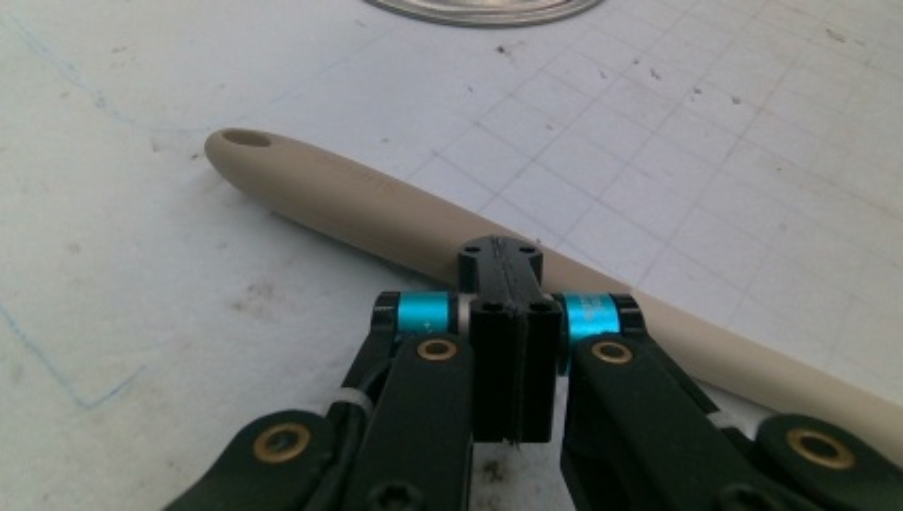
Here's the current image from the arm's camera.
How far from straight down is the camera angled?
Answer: ~32 degrees.
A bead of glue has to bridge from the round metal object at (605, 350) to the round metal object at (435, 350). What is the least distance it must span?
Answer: ~0.02m.
